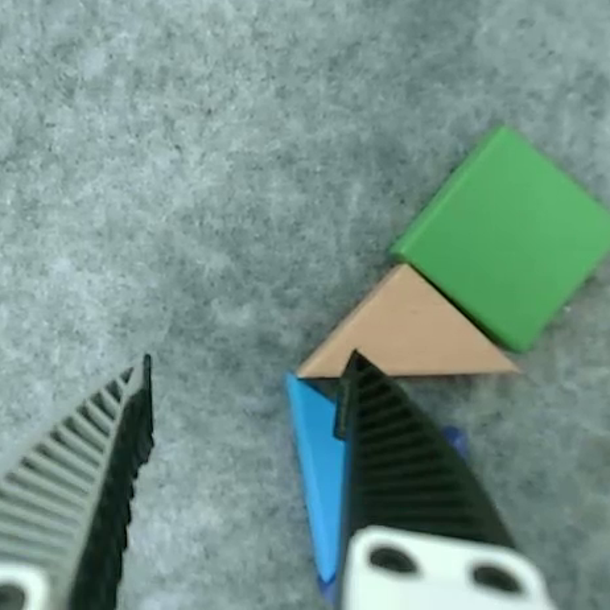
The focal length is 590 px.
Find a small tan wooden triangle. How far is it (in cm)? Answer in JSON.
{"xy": [411, 334], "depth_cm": 12.9}
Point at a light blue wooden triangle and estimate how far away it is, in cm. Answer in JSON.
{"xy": [314, 478], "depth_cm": 13.3}
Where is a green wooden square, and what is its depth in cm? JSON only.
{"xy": [510, 234], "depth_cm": 12.7}
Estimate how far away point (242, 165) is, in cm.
13.6
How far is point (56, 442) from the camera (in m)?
0.10
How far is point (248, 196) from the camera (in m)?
0.14
